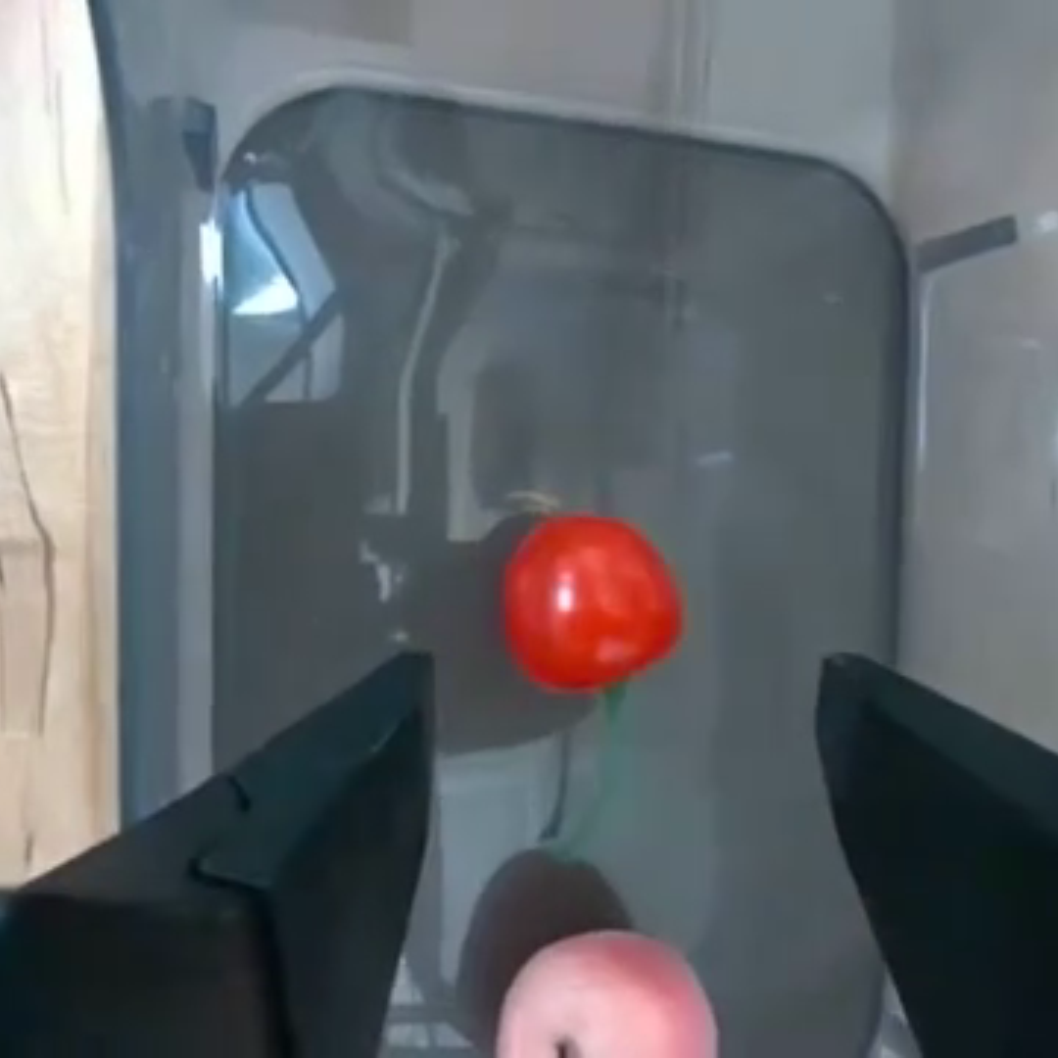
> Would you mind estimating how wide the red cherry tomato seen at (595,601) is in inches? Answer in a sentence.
I'd put it at 1.0 in.
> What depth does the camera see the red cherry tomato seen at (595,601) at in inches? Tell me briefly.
Close to 5.4 in.
